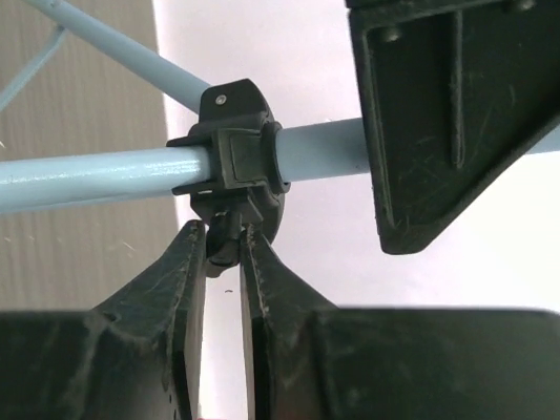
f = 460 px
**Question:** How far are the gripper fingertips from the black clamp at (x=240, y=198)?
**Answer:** 12 mm

